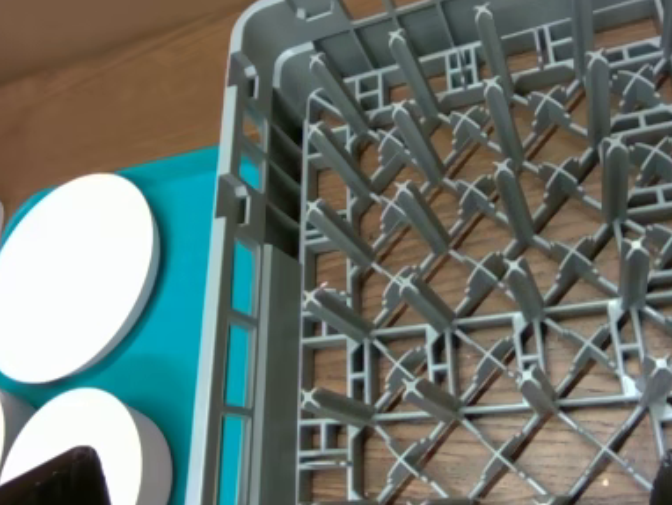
sideways offset of the grey dish rack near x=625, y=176 from fingertips	Right 0.133 meters
tool tip to the grey dish rack along axis	0.229 meters
